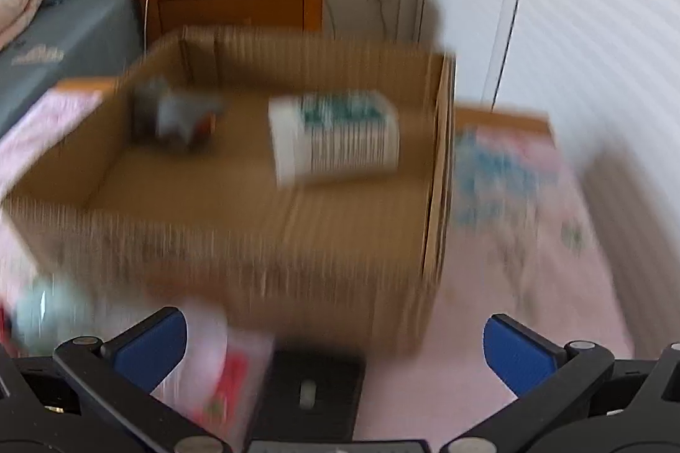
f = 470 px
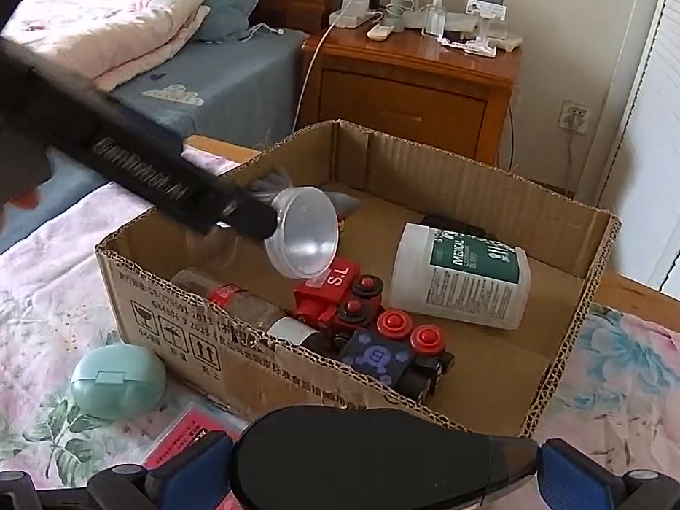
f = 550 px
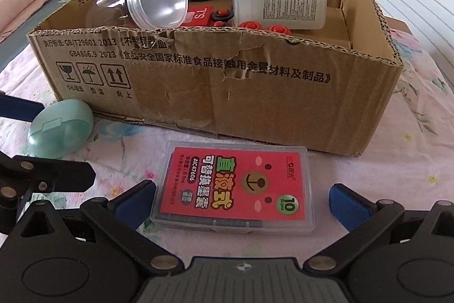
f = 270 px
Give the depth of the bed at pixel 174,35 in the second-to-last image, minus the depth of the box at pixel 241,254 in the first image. 78.2cm
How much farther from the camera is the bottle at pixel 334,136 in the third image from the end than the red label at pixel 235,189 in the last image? 15.2cm
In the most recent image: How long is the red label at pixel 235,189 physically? 7.8cm
